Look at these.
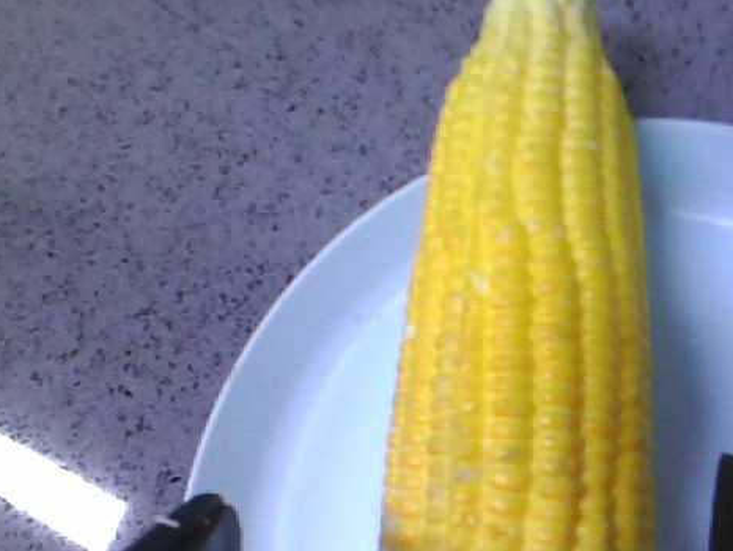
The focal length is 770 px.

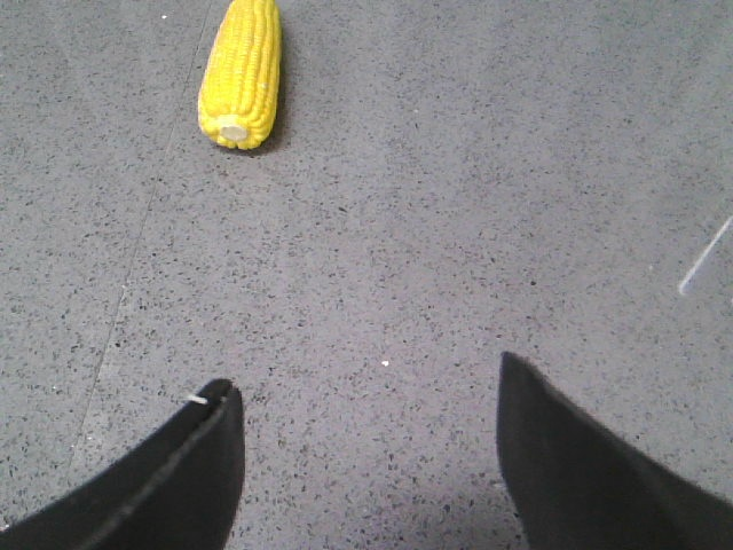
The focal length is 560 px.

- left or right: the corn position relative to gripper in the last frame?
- Left.
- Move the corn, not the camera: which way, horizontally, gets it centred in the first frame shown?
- Left.
